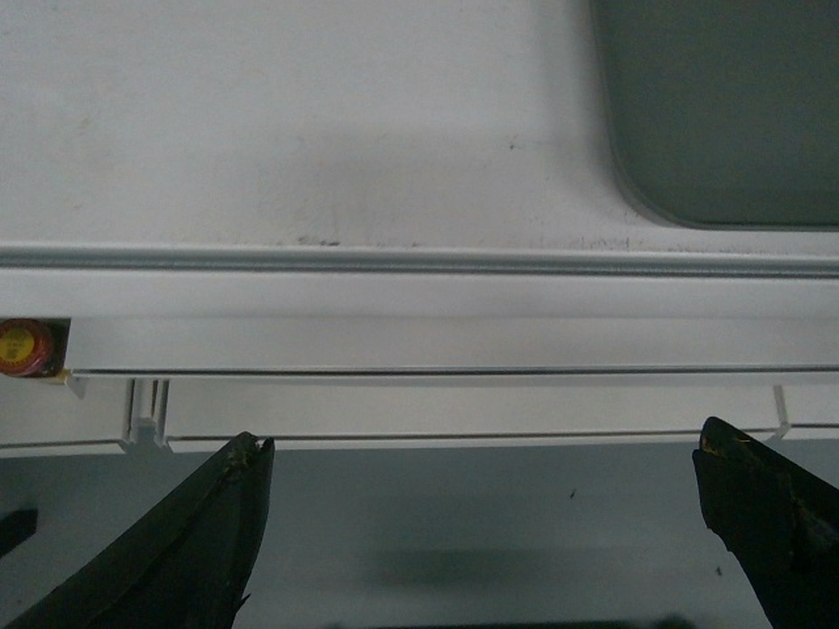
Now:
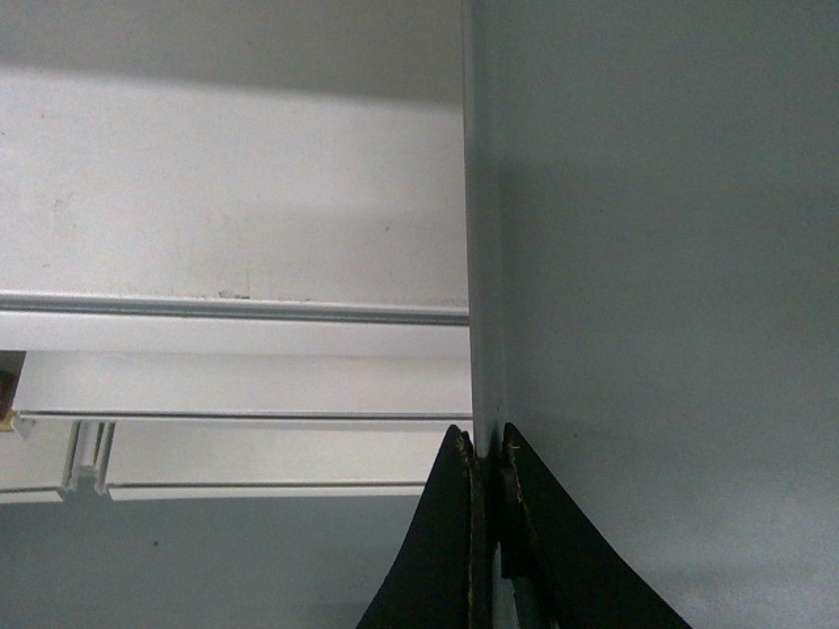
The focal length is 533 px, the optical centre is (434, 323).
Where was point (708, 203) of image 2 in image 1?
out of view
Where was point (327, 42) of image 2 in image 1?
out of view
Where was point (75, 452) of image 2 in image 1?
[132, 407]
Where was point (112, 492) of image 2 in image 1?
[171, 444]
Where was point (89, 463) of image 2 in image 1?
[148, 416]
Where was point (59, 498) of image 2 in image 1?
[120, 450]
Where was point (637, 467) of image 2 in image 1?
out of view
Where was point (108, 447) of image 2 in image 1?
[164, 403]
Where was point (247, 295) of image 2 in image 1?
[335, 241]
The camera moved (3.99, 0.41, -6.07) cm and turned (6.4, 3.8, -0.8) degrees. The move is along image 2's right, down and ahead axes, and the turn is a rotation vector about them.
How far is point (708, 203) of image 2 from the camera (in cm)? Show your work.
Same point in image 1: out of view, so can't triangulate
Depth ≈ 12.2 cm
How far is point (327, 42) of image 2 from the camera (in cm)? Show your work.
Same point in image 1: out of view, so can't triangulate
Depth ≈ 30.7 cm
